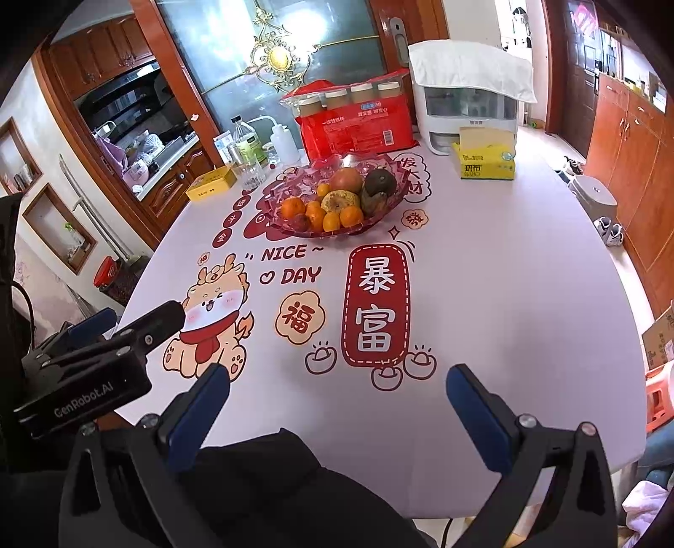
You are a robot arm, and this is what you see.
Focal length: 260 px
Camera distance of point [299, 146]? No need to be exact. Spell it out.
Seven hundred fifty-four millimetres
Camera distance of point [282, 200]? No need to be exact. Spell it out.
Four hundred ninety-six millimetres
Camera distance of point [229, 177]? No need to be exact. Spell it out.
Seven hundred twenty-three millimetres
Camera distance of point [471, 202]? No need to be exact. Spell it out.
Four hundred thirty-eight millimetres
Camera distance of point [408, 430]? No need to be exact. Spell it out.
Two hundred sixty-two millimetres
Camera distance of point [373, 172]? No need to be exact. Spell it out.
Four hundred seven millimetres
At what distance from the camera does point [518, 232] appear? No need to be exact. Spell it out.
Three hundred seventy-one millimetres
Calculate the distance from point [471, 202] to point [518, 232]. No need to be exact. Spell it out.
One hundred fourteen millimetres
